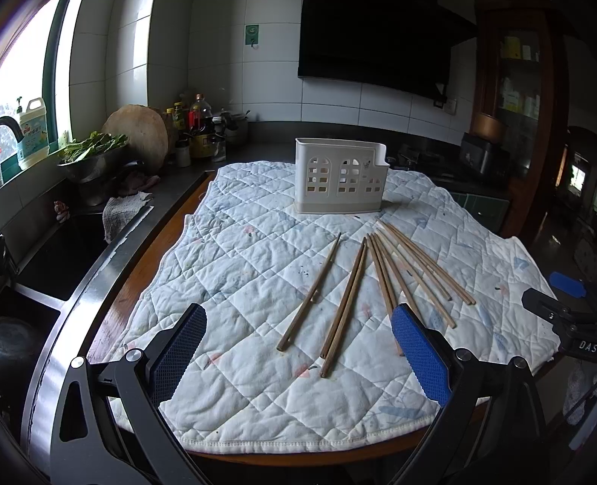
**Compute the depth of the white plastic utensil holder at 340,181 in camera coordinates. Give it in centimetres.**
43.6 centimetres

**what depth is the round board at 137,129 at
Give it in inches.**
23.8 inches

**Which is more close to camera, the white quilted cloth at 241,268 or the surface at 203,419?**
The surface at 203,419

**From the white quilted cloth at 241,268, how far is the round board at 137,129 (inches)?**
28.1 inches

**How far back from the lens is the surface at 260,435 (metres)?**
0.147 metres

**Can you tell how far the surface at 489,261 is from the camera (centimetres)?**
35.4 centimetres

